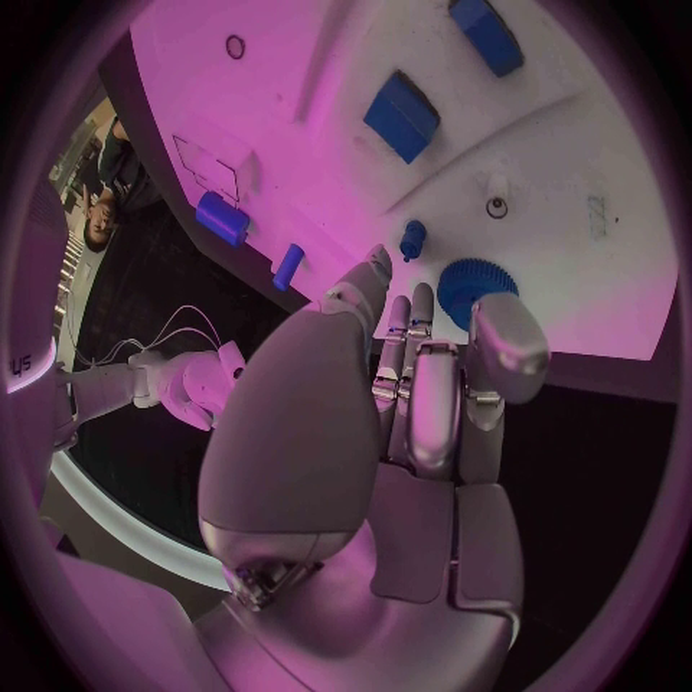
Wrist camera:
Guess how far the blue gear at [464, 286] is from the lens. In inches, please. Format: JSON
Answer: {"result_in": 4}
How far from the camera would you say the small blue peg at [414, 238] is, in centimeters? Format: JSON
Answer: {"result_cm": 10}
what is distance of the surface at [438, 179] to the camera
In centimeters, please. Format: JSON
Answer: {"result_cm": 8}
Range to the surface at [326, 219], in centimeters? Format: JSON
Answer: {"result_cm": 15}
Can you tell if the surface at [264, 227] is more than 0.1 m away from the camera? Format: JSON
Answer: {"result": true}
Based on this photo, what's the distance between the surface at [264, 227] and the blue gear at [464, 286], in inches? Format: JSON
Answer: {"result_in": 8}
